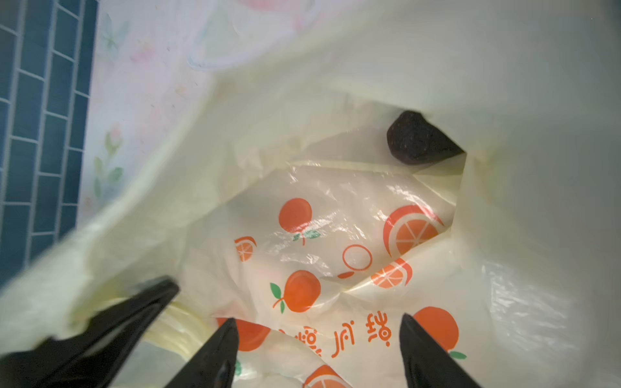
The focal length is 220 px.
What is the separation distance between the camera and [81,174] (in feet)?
1.625

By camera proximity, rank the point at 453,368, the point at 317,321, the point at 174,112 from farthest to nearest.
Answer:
the point at 174,112, the point at 317,321, the point at 453,368

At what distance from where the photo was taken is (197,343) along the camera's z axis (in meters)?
0.147

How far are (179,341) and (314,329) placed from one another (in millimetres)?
128

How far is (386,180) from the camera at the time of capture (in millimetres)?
261

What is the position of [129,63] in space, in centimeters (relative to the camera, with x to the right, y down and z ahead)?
(-37.7, -26.4, 44.4)

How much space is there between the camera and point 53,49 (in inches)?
18.83

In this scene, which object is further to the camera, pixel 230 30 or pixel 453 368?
pixel 230 30

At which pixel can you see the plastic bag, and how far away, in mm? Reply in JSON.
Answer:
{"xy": [335, 208], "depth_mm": 281}

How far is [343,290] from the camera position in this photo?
24.7 cm

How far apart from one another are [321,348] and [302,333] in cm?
2.2

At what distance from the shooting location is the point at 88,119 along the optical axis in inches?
19.39

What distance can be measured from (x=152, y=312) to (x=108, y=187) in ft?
1.565

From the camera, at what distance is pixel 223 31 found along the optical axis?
360 mm

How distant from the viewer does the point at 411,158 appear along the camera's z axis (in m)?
0.215

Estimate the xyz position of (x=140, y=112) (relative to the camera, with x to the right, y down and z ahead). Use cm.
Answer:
(-34.3, -16.5, 42.8)

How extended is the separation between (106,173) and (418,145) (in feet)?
1.954

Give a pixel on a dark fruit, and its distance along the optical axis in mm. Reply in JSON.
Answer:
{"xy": [416, 139], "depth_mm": 196}

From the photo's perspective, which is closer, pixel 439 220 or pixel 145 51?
pixel 439 220
